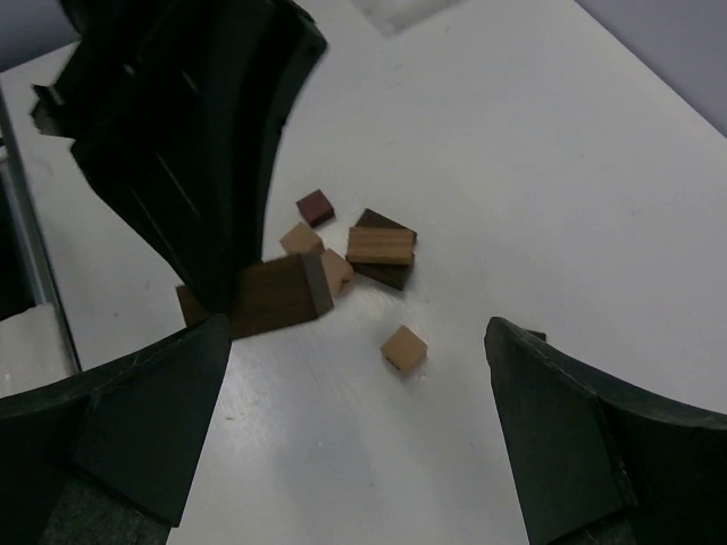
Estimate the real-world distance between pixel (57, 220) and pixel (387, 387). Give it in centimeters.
40.6 centimetres.
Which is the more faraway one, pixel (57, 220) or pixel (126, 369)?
Pixel (57, 220).
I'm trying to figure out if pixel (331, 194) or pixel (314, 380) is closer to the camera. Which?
Pixel (314, 380).
